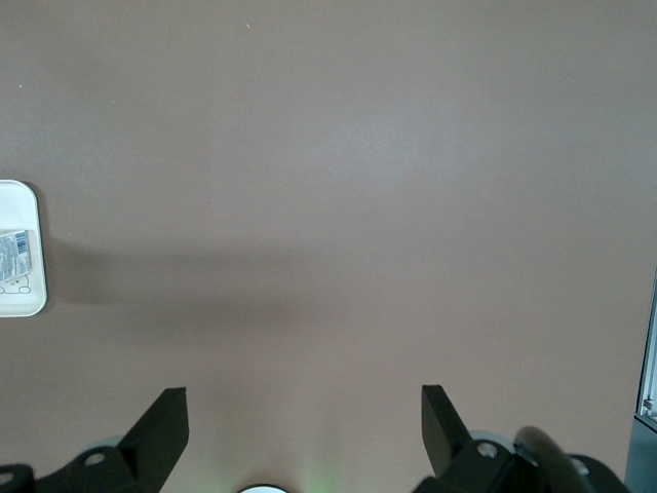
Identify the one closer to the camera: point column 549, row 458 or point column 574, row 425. point column 549, row 458
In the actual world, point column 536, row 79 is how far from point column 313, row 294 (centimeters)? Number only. 50.1
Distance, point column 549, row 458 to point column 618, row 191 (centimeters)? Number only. 72.4
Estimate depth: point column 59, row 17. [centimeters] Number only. 59.1
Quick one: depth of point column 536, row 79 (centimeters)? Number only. 63.2
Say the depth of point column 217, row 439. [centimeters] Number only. 70.4
